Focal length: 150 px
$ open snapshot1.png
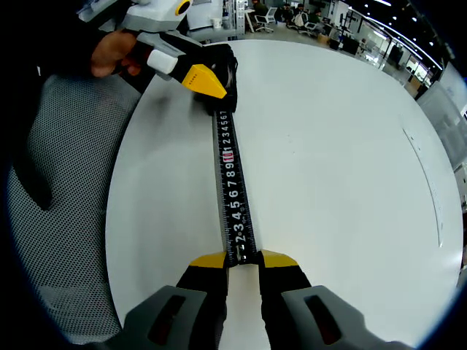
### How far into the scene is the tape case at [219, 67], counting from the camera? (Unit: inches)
5.7 inches.

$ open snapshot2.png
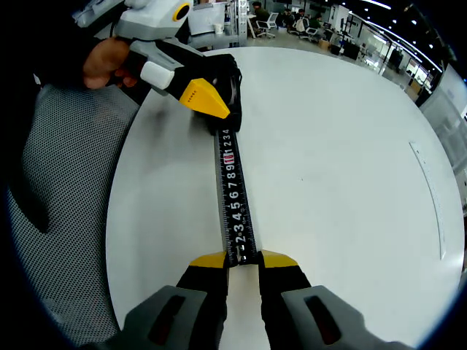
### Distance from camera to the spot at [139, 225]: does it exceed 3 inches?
Yep.

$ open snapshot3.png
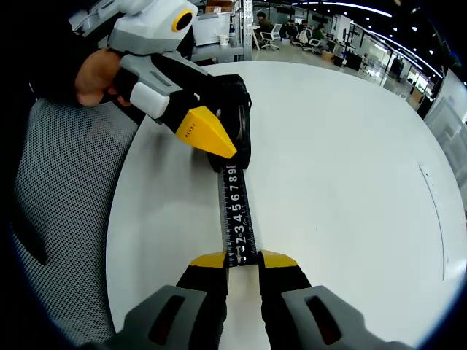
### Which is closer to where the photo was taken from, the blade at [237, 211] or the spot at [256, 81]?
The blade at [237, 211].

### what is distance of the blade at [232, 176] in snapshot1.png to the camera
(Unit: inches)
5.4 inches.

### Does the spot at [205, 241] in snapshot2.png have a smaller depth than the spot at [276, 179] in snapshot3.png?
Yep.

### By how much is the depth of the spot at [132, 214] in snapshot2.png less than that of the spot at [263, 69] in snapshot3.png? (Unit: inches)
7.7 inches.

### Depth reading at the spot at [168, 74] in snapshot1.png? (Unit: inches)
5.3 inches.

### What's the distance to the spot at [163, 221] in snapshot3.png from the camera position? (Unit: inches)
5.6 inches.

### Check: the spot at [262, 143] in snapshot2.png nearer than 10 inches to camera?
Yep.

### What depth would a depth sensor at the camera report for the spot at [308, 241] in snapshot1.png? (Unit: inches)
5.0 inches.

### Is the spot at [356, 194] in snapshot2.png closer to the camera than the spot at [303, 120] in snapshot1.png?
Yep.

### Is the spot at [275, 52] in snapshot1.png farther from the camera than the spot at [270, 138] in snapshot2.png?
Yep.

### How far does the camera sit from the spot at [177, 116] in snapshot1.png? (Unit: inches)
7.9 inches.

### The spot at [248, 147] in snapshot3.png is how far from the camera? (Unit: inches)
5.9 inches.

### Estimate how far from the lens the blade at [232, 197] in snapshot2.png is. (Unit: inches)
5.1 inches.

